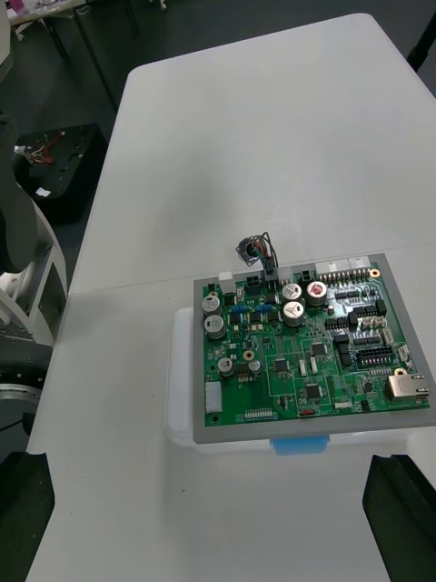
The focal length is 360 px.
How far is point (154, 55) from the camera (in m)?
3.078
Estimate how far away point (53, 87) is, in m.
3.172
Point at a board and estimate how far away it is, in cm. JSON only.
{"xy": [324, 362], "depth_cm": 30.0}
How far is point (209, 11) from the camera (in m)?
3.447
